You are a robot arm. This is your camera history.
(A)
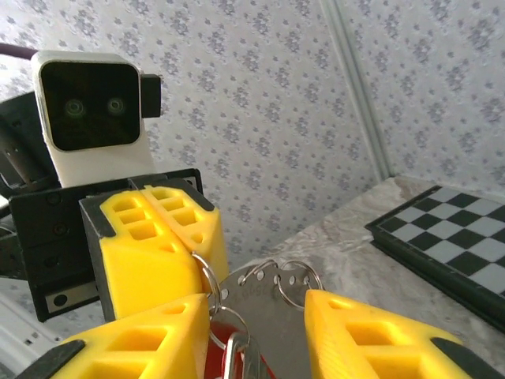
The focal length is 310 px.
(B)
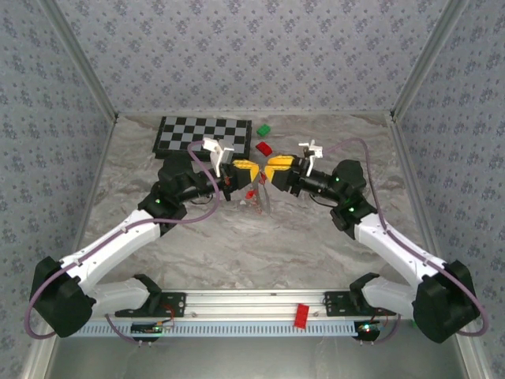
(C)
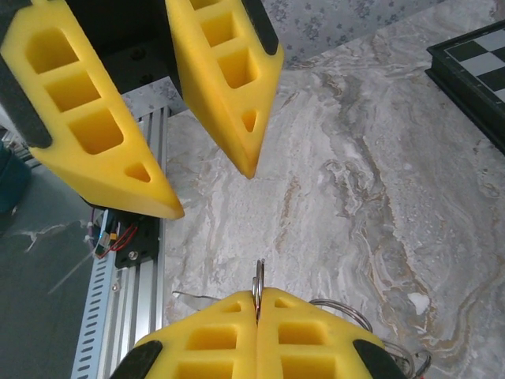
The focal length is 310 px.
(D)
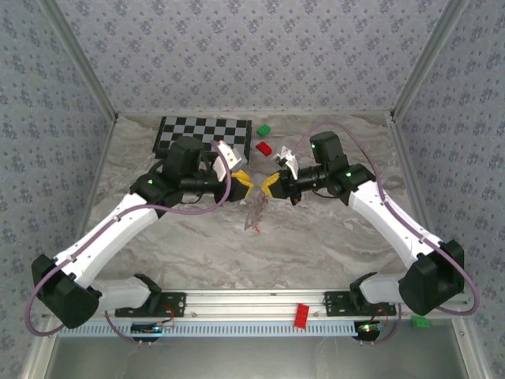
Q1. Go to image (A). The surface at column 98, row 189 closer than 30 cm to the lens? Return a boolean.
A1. true

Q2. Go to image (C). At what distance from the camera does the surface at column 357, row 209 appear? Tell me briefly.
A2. Maybe 39.5 cm.

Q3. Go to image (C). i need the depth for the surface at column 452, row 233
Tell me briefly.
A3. Depth: 33.7 cm.

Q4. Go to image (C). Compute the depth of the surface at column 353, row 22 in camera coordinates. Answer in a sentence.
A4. That's 67.1 cm.

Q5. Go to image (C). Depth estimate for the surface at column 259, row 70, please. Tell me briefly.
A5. 9.2 cm from the camera.

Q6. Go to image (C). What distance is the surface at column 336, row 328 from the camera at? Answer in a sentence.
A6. I'd say 6.8 cm.

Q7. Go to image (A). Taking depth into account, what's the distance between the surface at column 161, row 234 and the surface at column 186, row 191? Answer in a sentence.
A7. It's about 4.0 cm.

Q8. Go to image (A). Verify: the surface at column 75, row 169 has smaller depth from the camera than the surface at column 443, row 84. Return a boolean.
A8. true

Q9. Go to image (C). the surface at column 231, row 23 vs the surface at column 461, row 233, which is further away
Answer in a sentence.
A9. The surface at column 461, row 233 is the farther one.

